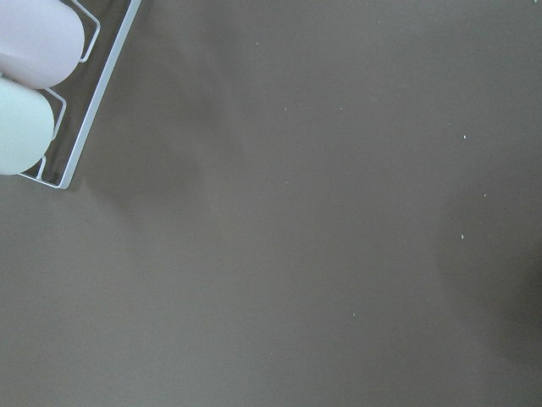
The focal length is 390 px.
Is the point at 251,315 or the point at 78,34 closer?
the point at 78,34

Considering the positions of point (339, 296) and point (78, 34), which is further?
point (339, 296)

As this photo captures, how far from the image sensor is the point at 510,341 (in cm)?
38.0

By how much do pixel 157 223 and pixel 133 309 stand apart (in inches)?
3.52

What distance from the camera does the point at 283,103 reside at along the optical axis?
398mm

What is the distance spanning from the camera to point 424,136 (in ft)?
1.283

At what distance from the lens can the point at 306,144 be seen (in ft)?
1.297

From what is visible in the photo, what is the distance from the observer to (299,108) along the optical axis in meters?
0.397

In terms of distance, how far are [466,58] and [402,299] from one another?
0.248m

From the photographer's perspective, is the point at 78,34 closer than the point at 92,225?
Yes

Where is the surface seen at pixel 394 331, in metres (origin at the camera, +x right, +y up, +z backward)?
(0.120, -0.123, -0.385)

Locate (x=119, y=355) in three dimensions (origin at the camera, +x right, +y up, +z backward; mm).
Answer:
(-152, -151, -395)

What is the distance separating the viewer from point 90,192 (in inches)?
15.85

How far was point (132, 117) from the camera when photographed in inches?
15.89

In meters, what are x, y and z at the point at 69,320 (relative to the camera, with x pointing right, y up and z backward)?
(-0.205, -0.116, -0.399)

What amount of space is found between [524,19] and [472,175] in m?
0.166

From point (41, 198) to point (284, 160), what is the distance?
9.95 inches

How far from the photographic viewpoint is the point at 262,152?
39.7cm

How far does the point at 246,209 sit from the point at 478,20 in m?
0.301

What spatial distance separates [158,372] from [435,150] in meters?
0.353

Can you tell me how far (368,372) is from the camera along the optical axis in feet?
1.262
